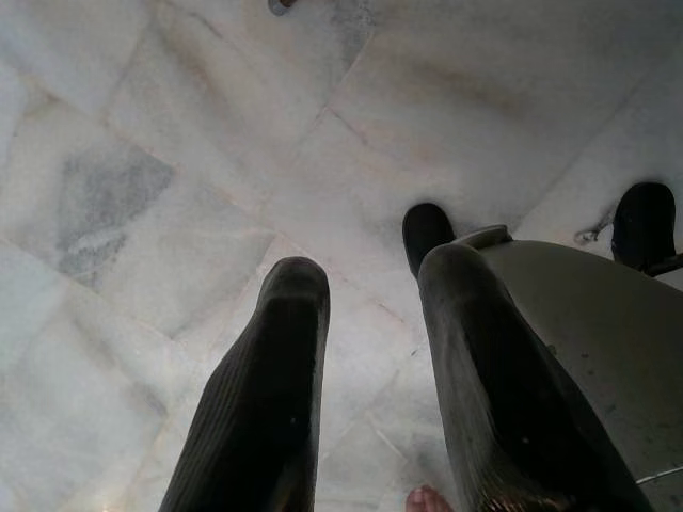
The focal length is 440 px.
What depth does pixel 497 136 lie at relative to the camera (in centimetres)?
59.0

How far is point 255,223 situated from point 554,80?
453mm

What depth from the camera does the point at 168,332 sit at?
2.252 feet

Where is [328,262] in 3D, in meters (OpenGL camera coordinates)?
(-0.024, -0.013, -0.642)

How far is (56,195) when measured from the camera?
671mm

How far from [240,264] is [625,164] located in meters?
0.554

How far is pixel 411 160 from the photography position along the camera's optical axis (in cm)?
60.6

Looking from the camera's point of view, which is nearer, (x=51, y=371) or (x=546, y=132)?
(x=546, y=132)

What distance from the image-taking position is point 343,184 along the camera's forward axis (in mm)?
620

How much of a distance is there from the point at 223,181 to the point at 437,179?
1.007ft

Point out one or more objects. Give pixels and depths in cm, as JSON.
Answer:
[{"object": "pale tiled floor", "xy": [160, 160], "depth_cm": 64.2}]

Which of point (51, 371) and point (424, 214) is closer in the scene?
point (424, 214)

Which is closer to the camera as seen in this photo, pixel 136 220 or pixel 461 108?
pixel 461 108

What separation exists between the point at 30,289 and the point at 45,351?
106 millimetres

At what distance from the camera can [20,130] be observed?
667mm

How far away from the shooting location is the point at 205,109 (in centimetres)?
62.5

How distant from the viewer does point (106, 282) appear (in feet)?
2.244

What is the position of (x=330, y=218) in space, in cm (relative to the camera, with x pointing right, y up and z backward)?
(-2.0, 5.1, -63.0)
